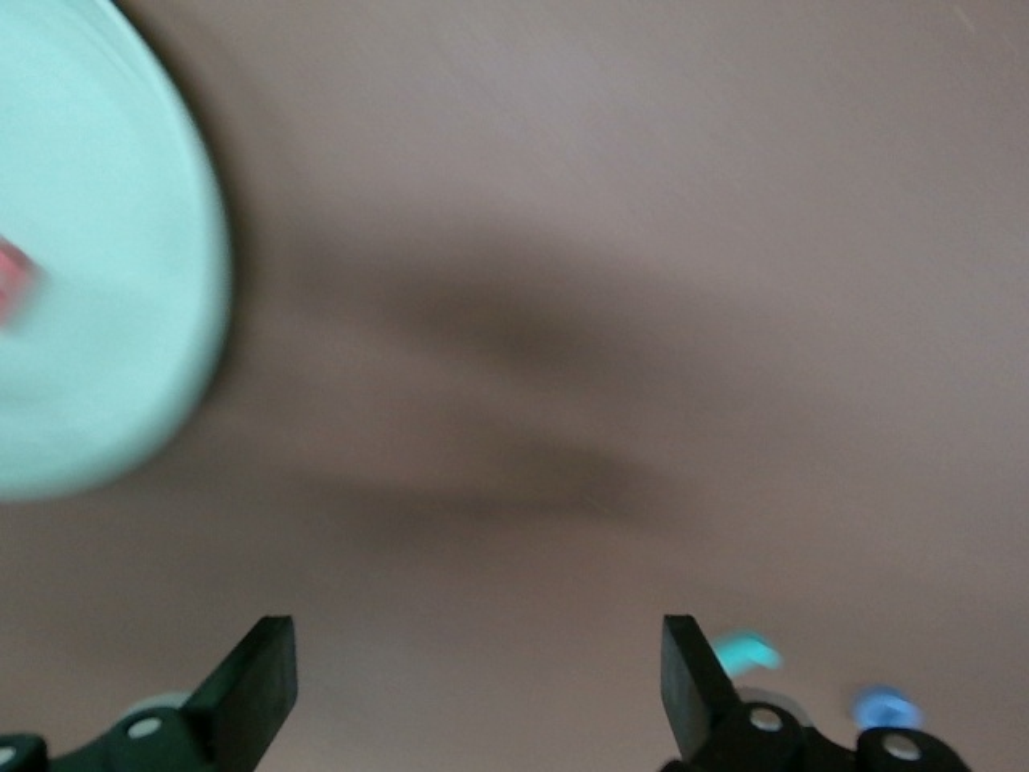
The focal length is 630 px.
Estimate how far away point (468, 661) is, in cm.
28.9
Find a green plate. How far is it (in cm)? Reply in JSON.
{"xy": [97, 242], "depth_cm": 22.1}
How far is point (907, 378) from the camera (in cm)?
24.6
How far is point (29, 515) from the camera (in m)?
0.262
